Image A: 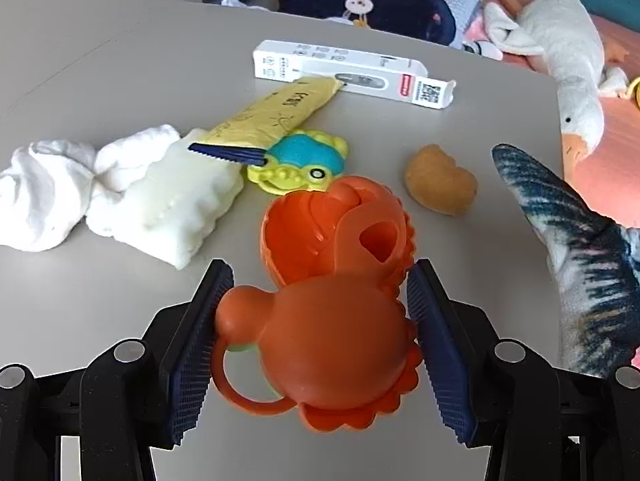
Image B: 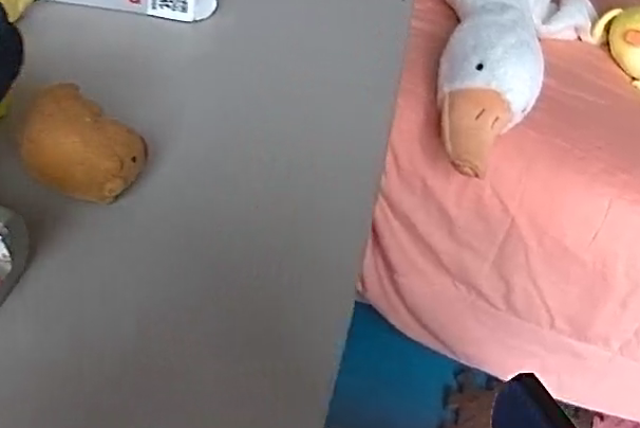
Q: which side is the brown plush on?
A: left
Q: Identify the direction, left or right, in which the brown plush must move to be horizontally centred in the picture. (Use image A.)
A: left
